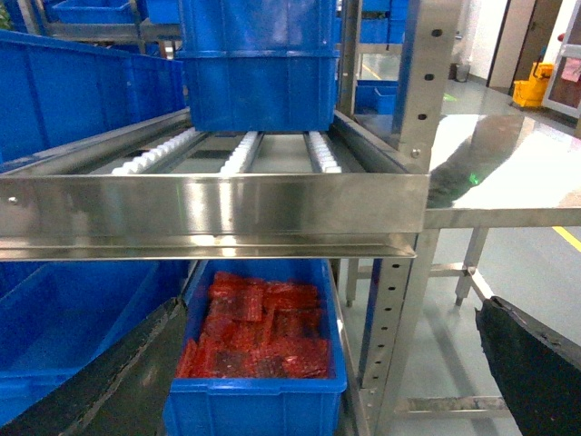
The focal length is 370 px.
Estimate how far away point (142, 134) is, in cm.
74.4
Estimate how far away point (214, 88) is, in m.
0.804
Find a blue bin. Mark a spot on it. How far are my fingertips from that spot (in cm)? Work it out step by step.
Where the fingertips would meet: pixel (329, 308), depth ≈ 10.1 cm
Blue bin: pixel (267, 91), depth ≈ 80.3 cm
Forward = object depth - fingertip depth = 80.3 - 10.1 = 70.2 cm
Right of the fingertips ≈ -7.4 cm
Down from the fingertips ≈ -32.0 cm
Distance = √(forward² + right² + down²) = √(70.2² + (-7.4)² + (-32.0)²) = 77.5 cm
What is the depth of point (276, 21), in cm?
74.9
